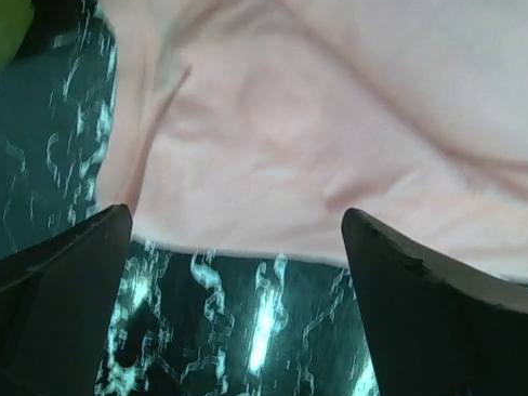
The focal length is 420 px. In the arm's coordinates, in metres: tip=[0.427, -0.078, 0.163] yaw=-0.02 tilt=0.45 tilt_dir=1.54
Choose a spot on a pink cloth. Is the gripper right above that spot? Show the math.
Pink cloth: at (330, 55)
Going straight down, the gripper lands at: (237, 101)
Gap right in the image ≈ 0.059 m
Gap up in the image ≈ 0.031 m
Image right, in the arm's axes = (cos(yaw), sin(yaw)) = (cos(-0.02), sin(-0.02)) = (1.000, -0.020)
Image up, in the arm's axes = (-sin(yaw), cos(yaw)) = (0.020, 1.000)
Move = gap right × image right + gap up × image up = 0.059 × (1.000, -0.020) + 0.031 × (0.020, 1.000) = (0.060, 0.030) m
Goal = tip + move = (0.427, -0.078) + (0.060, 0.030) = (0.487, -0.048) m
Distance to move = √(0.060² + 0.030²) = 0.067 m
Lined up (within 0.02 m)? 0.067 ≥ 0.02, so no
